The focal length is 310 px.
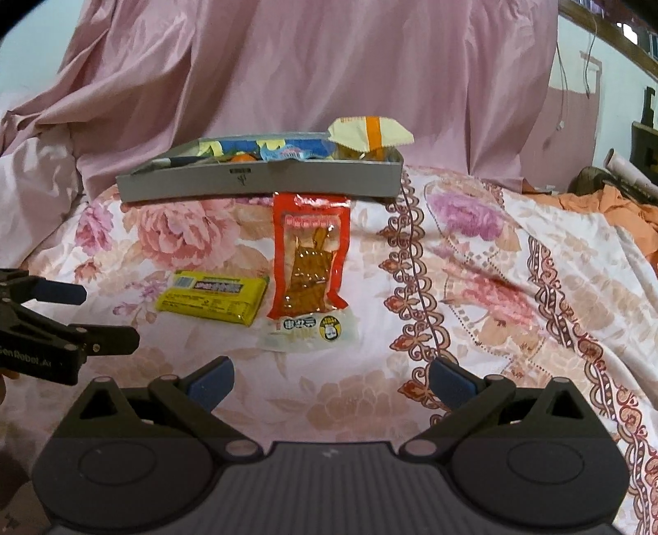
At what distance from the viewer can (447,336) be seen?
0.239 meters

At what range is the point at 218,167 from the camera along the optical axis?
287mm

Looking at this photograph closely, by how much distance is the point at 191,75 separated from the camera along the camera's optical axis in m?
0.382

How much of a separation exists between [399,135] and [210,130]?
0.446m

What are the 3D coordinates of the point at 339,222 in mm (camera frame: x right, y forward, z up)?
(8, 305, 65)

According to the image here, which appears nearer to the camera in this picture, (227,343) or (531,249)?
(227,343)

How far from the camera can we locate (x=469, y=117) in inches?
21.45

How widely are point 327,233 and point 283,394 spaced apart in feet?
0.532

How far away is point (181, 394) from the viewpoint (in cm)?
7.4

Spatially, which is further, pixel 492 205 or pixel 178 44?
pixel 178 44

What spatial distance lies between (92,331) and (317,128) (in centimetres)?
52.0

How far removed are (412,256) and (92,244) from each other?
425 mm

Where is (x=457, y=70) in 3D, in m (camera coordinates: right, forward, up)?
(0.274, 0.496, 0.467)

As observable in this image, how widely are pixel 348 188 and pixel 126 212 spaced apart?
0.966 ft

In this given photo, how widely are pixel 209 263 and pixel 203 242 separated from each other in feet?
0.096

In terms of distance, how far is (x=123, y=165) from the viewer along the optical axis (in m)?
0.423

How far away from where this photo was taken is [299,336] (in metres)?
0.249

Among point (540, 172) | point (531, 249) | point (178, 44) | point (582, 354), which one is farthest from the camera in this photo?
point (540, 172)

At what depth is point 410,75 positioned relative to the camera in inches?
18.79

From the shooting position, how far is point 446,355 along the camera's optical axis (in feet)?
0.732

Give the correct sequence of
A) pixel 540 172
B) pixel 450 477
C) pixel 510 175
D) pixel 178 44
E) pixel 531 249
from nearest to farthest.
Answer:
pixel 450 477 < pixel 531 249 < pixel 178 44 < pixel 510 175 < pixel 540 172

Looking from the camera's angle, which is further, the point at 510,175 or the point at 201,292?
the point at 510,175

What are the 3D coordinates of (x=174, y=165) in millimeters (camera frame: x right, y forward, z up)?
(-192, 316, 147)
